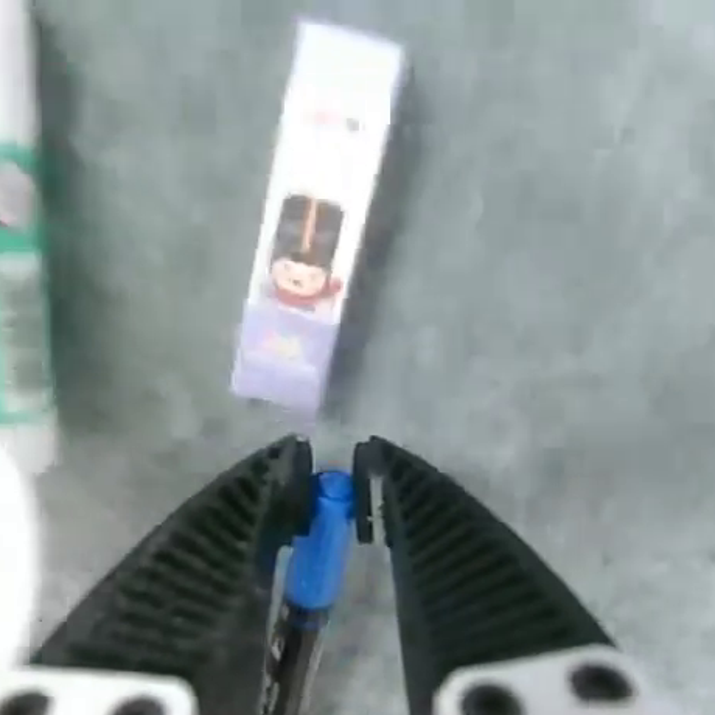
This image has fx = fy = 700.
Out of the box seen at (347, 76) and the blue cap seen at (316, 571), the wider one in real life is the box.
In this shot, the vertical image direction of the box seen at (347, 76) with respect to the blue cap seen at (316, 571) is up.
